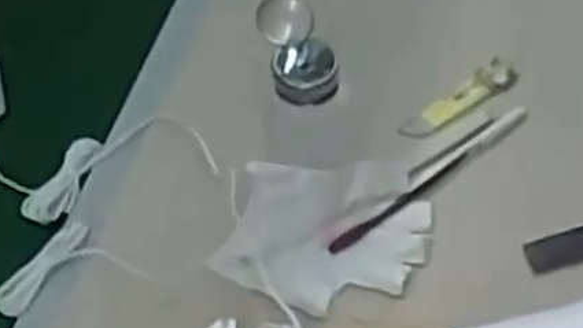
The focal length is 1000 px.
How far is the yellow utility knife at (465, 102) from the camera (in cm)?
75.5
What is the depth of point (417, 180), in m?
0.704
